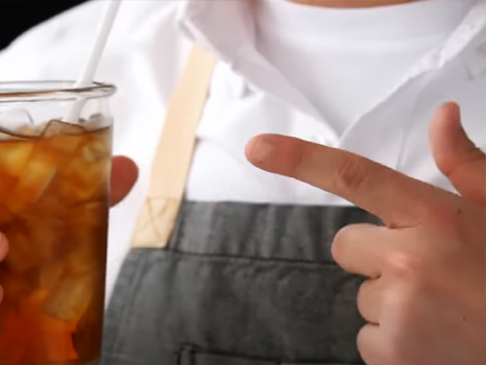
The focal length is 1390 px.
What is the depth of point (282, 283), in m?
0.723
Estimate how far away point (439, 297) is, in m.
0.578
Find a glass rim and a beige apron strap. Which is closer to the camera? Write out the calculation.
Glass rim: pixel (9, 93), depth: about 60.1 cm
Beige apron strap: pixel (174, 153), depth: about 78.7 cm
Comparison: 60.1 < 78.7
Closer to the camera: glass rim
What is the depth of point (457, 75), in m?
0.733
